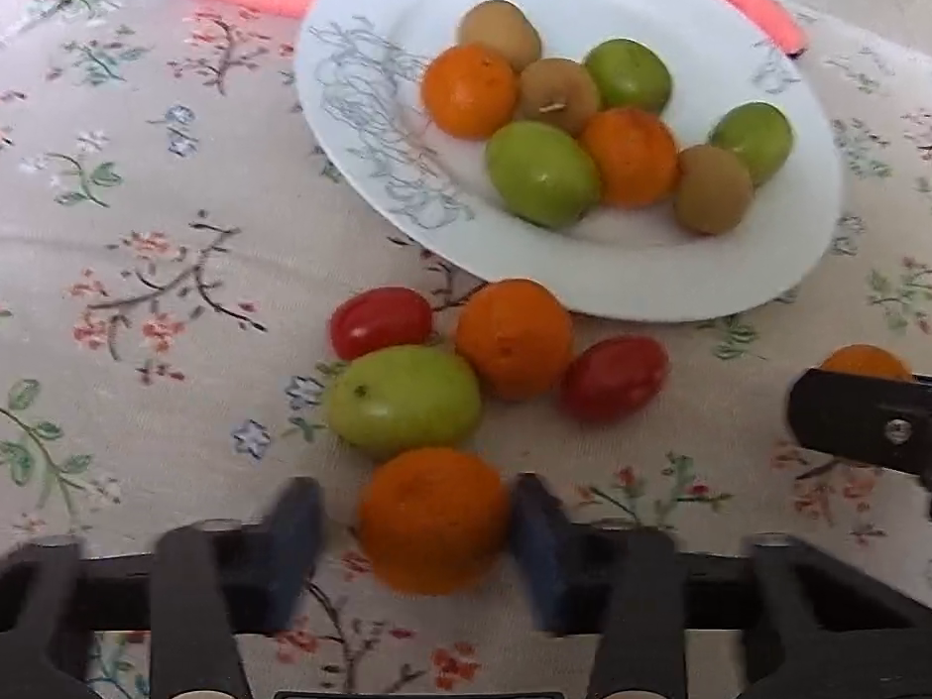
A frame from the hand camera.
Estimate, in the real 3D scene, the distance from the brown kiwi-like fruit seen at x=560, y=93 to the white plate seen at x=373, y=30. 7.5 cm
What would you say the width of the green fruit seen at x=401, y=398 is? 2.4 cm
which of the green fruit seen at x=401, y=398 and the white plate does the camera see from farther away The white plate
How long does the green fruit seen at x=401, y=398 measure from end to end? 3.5 cm
